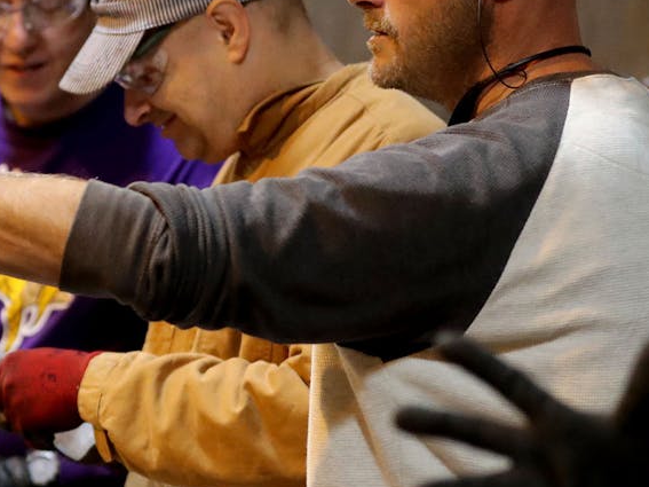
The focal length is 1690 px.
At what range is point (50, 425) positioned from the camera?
2693 mm

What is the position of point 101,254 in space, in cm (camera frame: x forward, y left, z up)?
(204, 27, -1)

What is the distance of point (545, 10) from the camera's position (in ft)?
7.72

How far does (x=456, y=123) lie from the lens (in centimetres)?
244

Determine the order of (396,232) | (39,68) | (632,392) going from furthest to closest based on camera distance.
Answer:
(39,68) → (396,232) → (632,392)

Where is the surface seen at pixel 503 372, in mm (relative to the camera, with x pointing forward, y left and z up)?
(1623, -169, -123)

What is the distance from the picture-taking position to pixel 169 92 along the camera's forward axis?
2.90 meters

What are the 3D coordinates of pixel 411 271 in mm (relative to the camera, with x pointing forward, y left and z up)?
(2063, -105, -33)

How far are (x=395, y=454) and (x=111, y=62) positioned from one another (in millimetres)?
992

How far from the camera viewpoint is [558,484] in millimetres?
1610

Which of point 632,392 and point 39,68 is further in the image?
point 39,68

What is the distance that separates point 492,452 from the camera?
5.29 feet

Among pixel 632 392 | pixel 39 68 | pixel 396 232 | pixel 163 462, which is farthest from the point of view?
pixel 39 68

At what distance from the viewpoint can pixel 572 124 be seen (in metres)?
2.21

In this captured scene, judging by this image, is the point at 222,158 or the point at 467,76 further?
the point at 222,158

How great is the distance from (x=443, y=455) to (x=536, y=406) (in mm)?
610

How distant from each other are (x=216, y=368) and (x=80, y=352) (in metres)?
0.30

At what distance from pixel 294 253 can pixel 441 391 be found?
0.97 ft

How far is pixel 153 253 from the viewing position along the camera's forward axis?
203 centimetres

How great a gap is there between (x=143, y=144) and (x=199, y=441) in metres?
1.04

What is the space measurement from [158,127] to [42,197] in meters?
1.16

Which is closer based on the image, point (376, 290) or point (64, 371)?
point (376, 290)

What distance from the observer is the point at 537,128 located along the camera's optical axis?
218 cm
